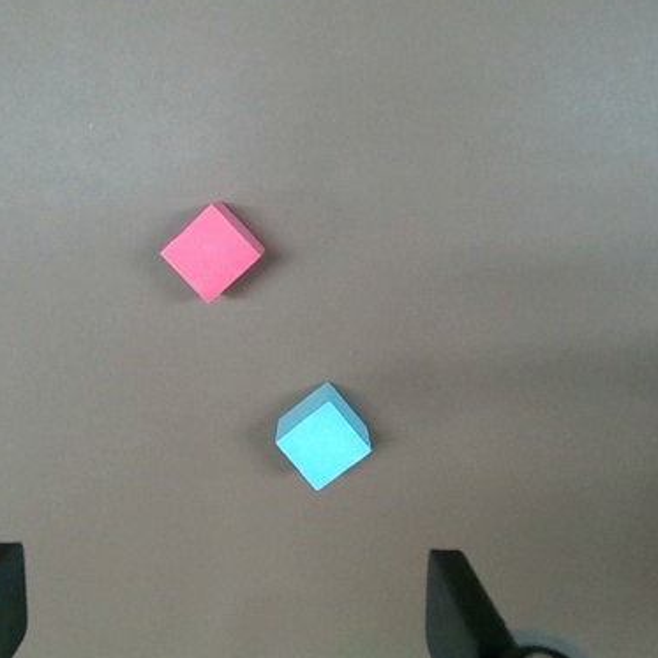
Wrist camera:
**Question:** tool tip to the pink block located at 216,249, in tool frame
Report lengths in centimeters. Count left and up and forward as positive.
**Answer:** +3.5, +9.0, +41.1

